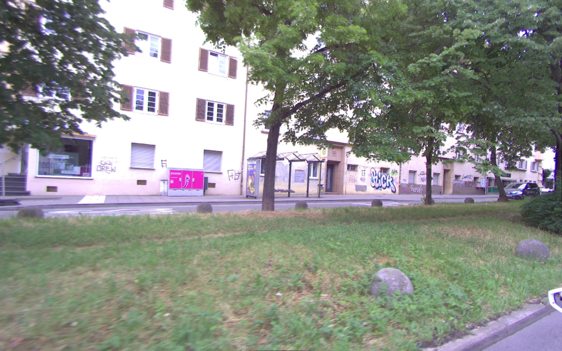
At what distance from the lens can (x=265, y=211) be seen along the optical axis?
750cm

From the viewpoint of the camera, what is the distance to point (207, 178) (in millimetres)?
18125

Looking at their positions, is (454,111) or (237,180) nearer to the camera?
(454,111)

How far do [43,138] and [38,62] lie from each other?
3.49ft

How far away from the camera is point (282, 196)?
662 inches

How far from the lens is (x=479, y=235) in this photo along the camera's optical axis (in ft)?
20.8

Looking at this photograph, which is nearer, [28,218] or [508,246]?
[28,218]

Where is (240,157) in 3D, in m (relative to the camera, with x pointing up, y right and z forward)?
(1.28, -2.84, 19.19)

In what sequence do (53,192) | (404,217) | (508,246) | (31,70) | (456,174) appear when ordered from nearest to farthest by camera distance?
(31,70), (508,246), (404,217), (53,192), (456,174)

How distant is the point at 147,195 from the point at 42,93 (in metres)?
8.98

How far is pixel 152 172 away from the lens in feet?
54.1

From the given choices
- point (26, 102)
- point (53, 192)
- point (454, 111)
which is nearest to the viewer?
point (26, 102)

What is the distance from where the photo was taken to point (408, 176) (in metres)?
28.8

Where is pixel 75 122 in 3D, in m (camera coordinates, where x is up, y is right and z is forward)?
(1.07, -4.22, 5.87)

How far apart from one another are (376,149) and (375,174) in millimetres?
20389

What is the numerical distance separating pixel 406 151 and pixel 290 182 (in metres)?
15.0

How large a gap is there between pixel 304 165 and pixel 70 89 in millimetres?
17652

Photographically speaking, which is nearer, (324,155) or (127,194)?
(127,194)

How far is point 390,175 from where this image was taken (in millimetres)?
26902

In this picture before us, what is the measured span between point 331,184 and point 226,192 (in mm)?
9477

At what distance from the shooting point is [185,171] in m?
16.9

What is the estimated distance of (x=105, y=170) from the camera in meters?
15.3

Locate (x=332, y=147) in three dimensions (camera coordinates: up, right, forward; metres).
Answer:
(2.33, 4.02, 23.46)
